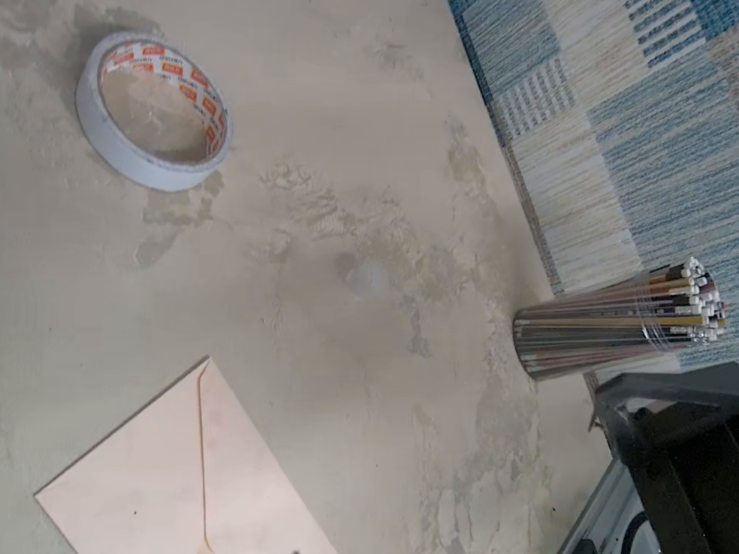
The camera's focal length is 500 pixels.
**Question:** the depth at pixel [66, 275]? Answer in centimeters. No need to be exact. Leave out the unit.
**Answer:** 27

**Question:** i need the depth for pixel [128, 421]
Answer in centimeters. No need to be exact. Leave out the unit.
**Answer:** 27

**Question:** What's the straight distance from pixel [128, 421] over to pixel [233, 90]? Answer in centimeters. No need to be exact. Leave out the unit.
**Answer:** 24

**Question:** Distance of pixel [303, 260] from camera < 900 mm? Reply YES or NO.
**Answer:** YES

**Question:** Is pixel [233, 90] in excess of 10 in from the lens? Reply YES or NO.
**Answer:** YES

